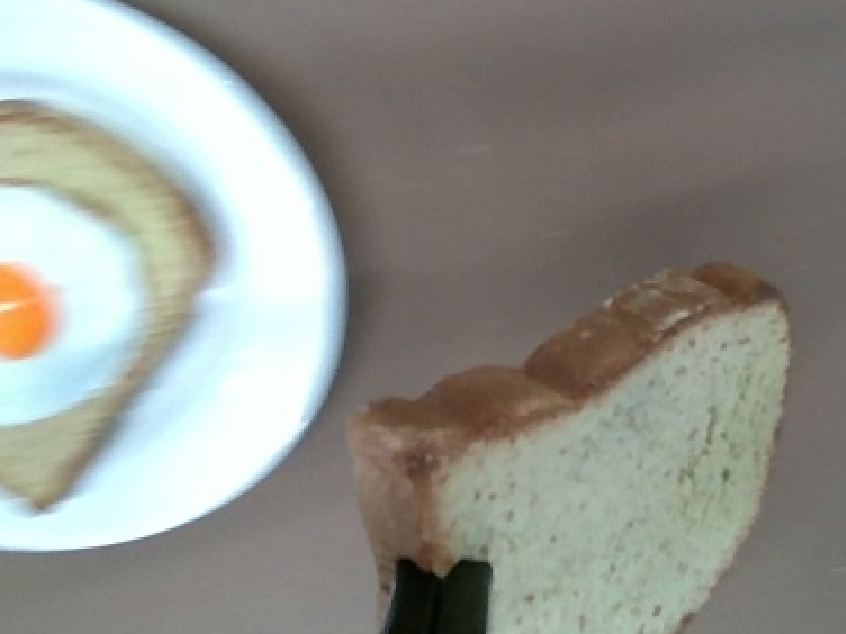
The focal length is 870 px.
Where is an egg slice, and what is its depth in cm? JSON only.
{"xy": [1, 295], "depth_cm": 31.2}
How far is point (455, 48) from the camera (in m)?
0.335
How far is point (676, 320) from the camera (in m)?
0.216
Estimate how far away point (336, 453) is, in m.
0.397
